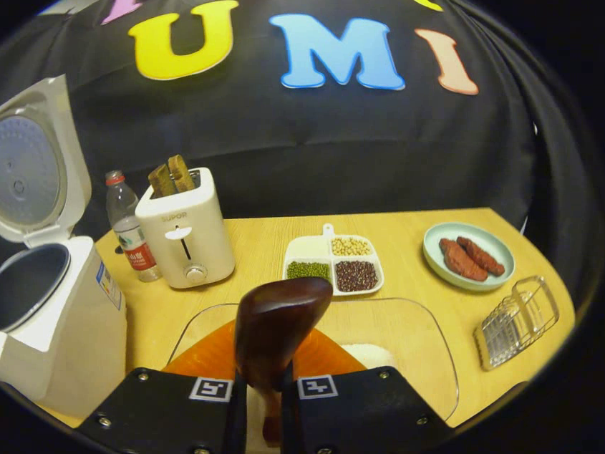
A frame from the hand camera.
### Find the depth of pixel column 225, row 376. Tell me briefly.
72 mm, roughly.

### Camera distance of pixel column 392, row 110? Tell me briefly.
Estimated at 523 mm.

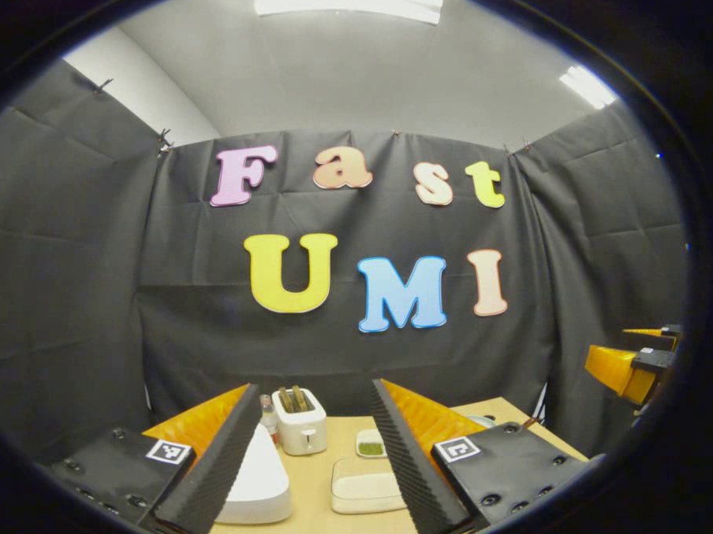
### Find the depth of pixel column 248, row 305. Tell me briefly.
932 mm, roughly.

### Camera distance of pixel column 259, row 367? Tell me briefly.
Estimated at 899 mm.

